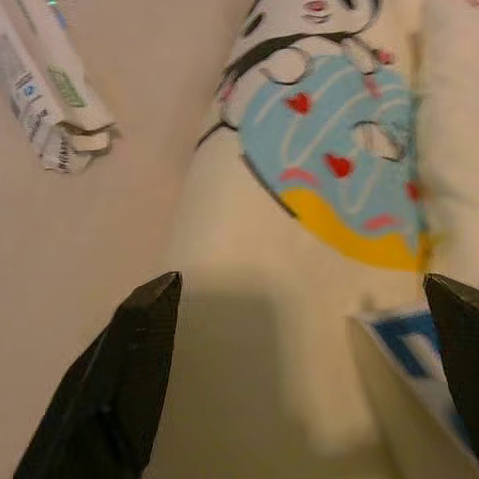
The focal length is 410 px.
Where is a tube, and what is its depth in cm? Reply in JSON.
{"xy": [34, 87], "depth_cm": 18.6}
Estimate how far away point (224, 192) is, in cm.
15.4
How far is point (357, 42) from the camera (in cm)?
21.8
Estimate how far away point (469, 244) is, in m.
0.17
